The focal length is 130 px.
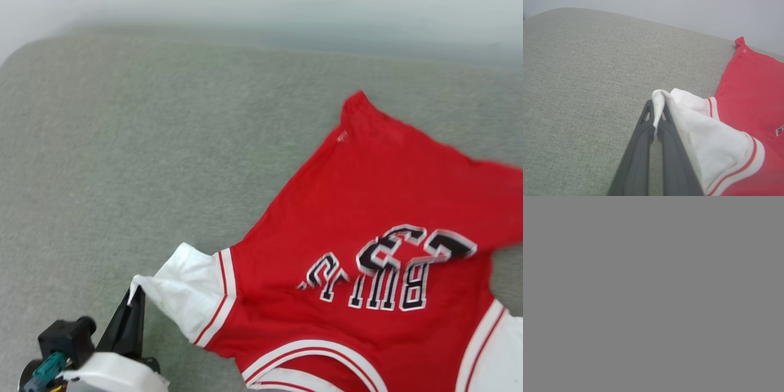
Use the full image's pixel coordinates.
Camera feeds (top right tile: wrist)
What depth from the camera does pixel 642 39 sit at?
282mm

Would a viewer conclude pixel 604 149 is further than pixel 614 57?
No

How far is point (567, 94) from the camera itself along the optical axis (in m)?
0.169

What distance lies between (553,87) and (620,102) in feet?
0.287

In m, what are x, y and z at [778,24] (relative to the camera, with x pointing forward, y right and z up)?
(0.476, 0.503, 0.298)

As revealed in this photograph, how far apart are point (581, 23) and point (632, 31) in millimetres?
117

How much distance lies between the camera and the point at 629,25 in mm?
324

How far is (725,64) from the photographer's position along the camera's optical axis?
0.263 m

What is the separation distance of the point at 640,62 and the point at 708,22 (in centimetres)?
45.5

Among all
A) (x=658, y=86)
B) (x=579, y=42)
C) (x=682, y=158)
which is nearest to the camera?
(x=682, y=158)

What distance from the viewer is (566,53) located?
0.216 metres

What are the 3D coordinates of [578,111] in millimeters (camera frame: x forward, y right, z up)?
(158, -87, -16)

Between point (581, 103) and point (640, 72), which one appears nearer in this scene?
point (581, 103)

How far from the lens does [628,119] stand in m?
0.160

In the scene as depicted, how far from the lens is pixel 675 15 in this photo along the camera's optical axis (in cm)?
51.6

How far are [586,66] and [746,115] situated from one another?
9.64 inches

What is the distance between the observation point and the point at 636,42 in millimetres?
266

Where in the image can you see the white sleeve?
[693, 122]
